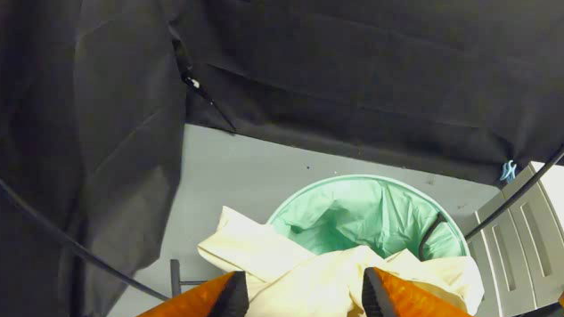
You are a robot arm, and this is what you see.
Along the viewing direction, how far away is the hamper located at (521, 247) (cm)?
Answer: 49.9 cm
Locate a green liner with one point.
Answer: (361, 220)
